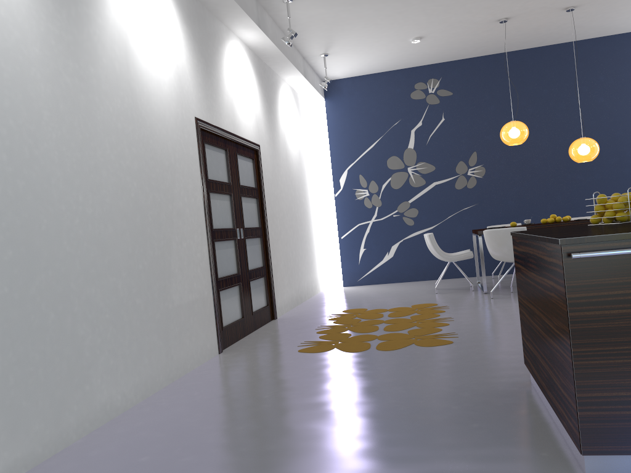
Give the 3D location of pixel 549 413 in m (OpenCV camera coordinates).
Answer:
(1.11, 0.84, 2.58)

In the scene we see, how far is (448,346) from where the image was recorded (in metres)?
4.16

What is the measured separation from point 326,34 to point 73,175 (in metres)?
4.86

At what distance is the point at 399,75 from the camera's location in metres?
8.97

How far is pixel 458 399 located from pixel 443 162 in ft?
21.1

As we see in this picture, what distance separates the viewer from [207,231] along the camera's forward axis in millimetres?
4717

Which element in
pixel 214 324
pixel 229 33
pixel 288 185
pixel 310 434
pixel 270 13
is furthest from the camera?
pixel 288 185

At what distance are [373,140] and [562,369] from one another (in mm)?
7317

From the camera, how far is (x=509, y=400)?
111 inches

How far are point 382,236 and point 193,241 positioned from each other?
16.8ft

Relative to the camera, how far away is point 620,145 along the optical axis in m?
8.29

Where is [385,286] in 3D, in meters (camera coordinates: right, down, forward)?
(1.13, 0.80, 8.79)

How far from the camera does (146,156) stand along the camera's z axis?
3.85 meters

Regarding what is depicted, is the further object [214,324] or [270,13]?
[270,13]

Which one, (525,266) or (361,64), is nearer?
(525,266)

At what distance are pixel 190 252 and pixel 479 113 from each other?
6.04m

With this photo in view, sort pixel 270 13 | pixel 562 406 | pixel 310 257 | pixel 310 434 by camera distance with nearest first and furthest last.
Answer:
pixel 562 406, pixel 310 434, pixel 270 13, pixel 310 257

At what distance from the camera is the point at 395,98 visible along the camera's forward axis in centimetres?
899

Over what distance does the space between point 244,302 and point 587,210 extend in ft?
19.0

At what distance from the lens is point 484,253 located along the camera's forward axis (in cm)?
876

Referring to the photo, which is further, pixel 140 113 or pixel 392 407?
pixel 140 113

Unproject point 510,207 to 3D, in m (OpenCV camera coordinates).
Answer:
(3.09, -0.46, 8.66)

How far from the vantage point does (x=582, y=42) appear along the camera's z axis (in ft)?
27.5
